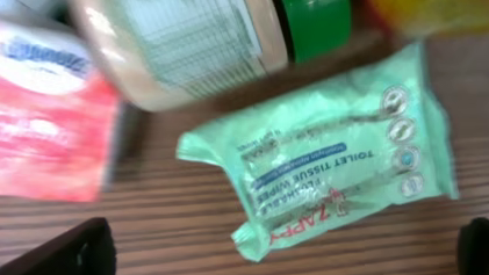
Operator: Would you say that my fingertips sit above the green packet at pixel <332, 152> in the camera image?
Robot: no
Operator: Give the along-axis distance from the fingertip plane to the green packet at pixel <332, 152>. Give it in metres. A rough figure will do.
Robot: 0.08
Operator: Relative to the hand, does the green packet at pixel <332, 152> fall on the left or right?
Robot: right
